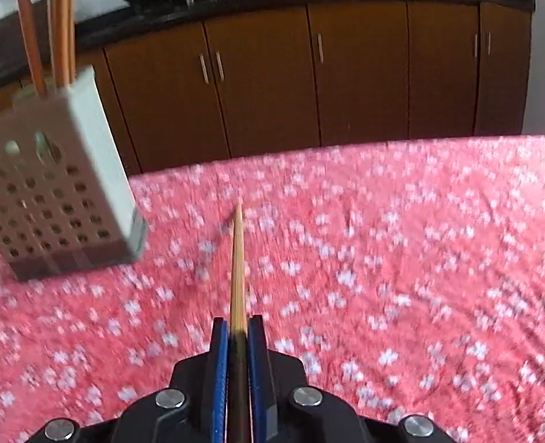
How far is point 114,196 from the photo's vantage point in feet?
0.769

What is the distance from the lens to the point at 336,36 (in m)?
1.205

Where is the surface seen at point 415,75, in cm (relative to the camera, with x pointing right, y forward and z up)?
(60.3, 132.7, 60.5)

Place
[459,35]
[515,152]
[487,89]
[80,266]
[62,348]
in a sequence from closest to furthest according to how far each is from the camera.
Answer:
1. [62,348]
2. [80,266]
3. [515,152]
4. [459,35]
5. [487,89]

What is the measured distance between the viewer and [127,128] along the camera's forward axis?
1293mm

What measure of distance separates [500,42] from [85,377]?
6.001 feet

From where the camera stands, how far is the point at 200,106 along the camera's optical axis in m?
1.300

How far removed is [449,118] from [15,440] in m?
1.742

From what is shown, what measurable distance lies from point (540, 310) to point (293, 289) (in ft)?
0.557

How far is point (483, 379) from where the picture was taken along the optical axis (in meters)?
0.154

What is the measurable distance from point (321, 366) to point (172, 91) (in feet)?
4.160

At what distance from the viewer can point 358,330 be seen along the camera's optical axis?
0.194 meters

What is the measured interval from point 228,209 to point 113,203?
0.337ft

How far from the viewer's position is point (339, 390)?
16.6 cm

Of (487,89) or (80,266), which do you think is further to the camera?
(487,89)

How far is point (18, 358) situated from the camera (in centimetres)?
18.9

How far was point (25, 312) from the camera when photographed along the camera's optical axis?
0.224 m

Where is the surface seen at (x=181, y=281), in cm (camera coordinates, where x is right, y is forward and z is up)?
(-6.3, 24.1, -4.1)

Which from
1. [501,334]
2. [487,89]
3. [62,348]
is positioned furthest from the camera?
[487,89]

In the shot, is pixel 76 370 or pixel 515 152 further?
pixel 515 152

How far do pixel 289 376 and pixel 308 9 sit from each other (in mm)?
1328

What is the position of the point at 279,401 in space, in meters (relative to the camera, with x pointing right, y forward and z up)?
(0.002, 0.079, -0.043)

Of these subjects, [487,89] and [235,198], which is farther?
[487,89]
